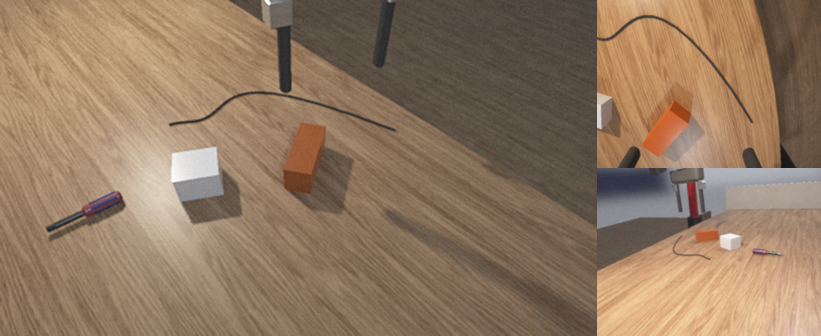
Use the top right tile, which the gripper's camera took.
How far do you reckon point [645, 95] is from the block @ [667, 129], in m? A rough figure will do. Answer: 0.07 m
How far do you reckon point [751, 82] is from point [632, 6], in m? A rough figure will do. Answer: 0.22 m
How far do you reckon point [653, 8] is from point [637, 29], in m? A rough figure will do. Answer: 0.04 m
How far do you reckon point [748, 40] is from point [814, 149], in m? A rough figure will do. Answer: 1.45 m
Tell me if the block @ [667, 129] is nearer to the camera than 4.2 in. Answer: no
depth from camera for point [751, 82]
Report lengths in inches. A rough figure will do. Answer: 10 in
